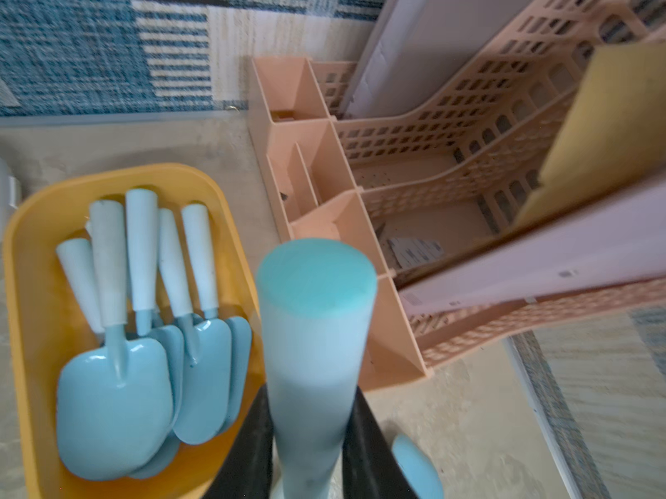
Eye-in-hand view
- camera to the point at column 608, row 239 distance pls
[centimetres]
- About 13.5 cm from the camera.
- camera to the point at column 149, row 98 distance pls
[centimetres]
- About 34.2 cm from the camera.
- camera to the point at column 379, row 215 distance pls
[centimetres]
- About 37.7 cm from the camera.
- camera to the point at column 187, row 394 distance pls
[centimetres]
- About 22.5 cm from the camera.
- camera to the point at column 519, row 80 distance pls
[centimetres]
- About 36.1 cm from the camera.
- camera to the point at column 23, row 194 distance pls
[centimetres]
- About 25.6 cm from the camera.
